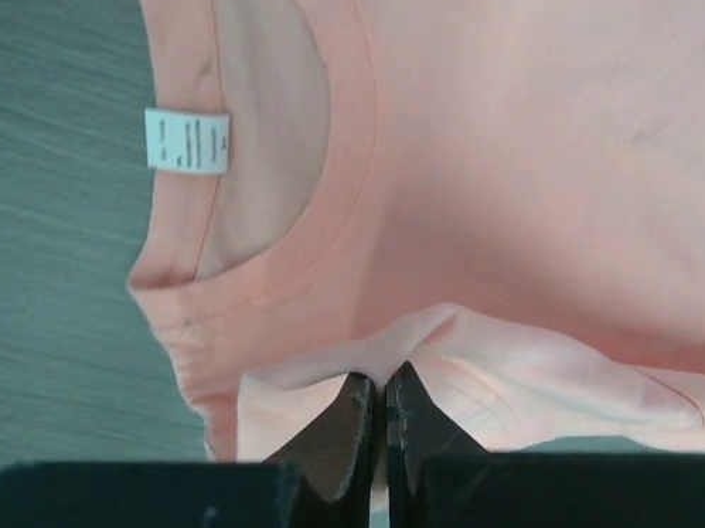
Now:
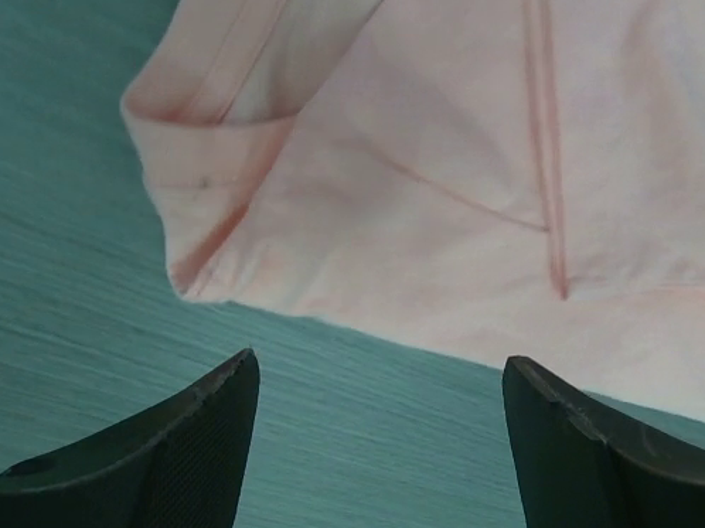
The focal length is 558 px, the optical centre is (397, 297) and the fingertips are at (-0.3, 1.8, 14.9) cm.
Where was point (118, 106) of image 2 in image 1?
[125, 285]
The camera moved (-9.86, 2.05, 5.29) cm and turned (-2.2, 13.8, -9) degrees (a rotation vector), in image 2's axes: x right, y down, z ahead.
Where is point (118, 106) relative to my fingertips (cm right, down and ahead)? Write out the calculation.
Match in image 1: (125, 285)
Lens distortion: small
Without the rotation = (125, 285) rotated by (2.2, -13.8, 9) degrees = (-60, 198)
Shift in x = -60 - 118 = -178 px
Pixels from centre = -60 - 397 = -457 px
Depth = (focal length * move right - pixels from centre * move ahead) / shift = (558 * (-9.86) - (-457) * 5.29) / (-178) = (-5501.88 - (-2417.53)) / (-178) = -3084.35 / (-178) = 17.3 cm
Right of the camera ~ -8.8 cm
Down from the camera ~ -6.0 cm
From the fingertips = (right, down, depth) - fingertips = (-8.8, -6.0, 17.3) - (-0.3, 1.8, 14.9) = (-8.5, -7.8, 2.4) cm
Between the fingers? no
